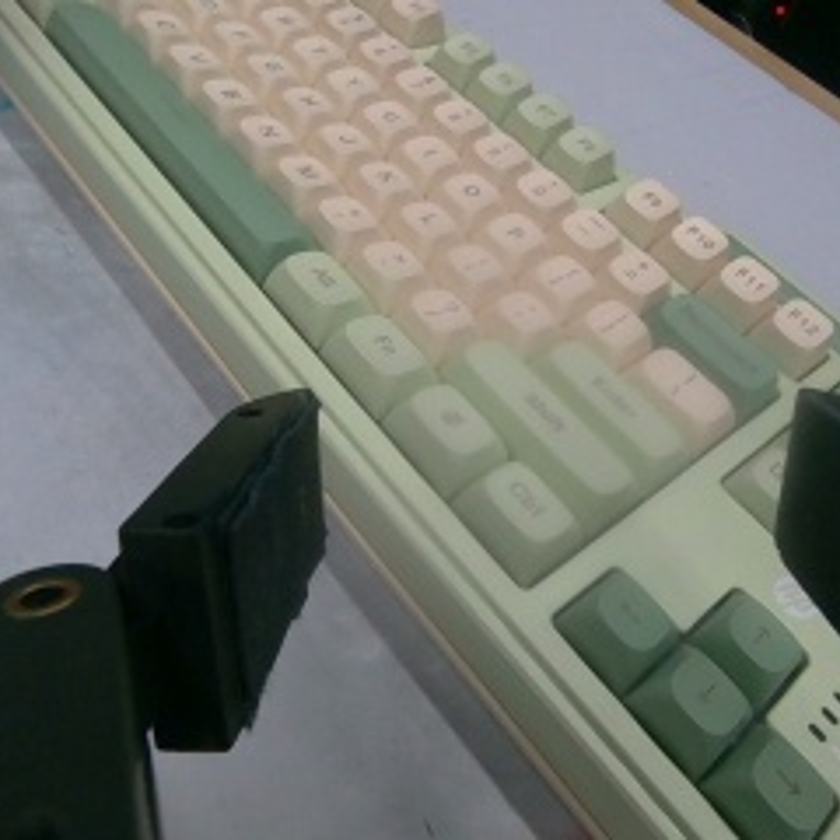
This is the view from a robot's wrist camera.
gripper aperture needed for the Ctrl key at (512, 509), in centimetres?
Approximately 2.1 cm.

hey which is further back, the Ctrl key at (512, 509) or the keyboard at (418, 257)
The keyboard.

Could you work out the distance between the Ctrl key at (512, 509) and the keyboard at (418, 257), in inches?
~3.1 in

